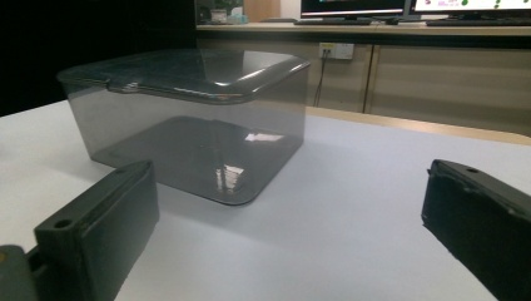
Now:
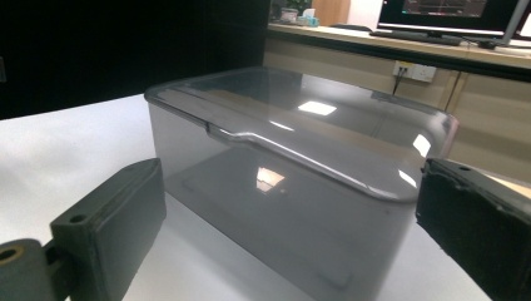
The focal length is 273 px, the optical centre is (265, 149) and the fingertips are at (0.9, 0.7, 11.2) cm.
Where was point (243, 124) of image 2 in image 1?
[134, 78]
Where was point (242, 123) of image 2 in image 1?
[133, 77]
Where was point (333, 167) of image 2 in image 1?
[189, 88]
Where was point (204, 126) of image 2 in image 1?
[105, 86]
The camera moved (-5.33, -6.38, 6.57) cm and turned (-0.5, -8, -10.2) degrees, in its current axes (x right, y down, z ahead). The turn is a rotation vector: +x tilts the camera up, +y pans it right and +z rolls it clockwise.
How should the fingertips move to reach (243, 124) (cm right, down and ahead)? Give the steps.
Same point in image 1: (134, 78)
Lens distortion: small
With the camera's turn undone = (134, 78) rotated by (0.5, 8, 10.2) degrees = (192, 61)
Parallax in y = 61 - 124 = -63 px
Pixels from centre = 61 - 149 = -88 px
Depth = (focal length · move down - pixels from centre · move ahead) / parallax = (273 · (-6.38) - (-88) · 6.57) / (-63) = (-1741.74 - (-578.16)) / (-63) = -1163.58 / (-63) = 18.5 cm
Right of the camera = (x - centre x) · depth / focal length = (243 - 265) · 18.5 / 273 = -1.5 cm
Down from the camera = (y - centre y) · depth / focal length = (124 - 149) · 18.5 / 273 = -1.7 cm
From the fingertips = (right, down, depth) - fingertips = (-1.5, -1.7, 18.5) - (0.9, 0.7, 11.2) = (-2.4, -2.4, 7.3) cm
Between the fingers? no
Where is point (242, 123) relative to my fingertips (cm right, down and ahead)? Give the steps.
Same point in image 1: (133, 77)
Lens distortion: small
With the camera's turn undone = (133, 77) rotated by (0.5, 8, 10.2) degrees = (191, 60)
Parallax in y = 60 - 123 = -63 px
Pixels from centre = 60 - 149 = -89 px
Depth = (focal length · move down - pixels from centre · move ahead) / parallax = (273 · (-6.38) - (-89) · 6.57) / (-63) = (-1741.74 - (-584.73)) / (-63) = -1157.01 / (-63) = 18.4 cm
Right of the camera = (x - centre x) · depth / focal length = (242 - 265) · 18.4 / 273 = -1.6 cm
Down from the camera = (y - centre y) · depth / focal length = (123 - 149) · 18.4 / 273 = -1.8 cm
From the fingertips = (right, down, depth) - fingertips = (-1.6, -1.8, 18.4) - (0.9, 0.7, 11.2) = (-2.5, -2.5, 7.2) cm
Between the fingers? no
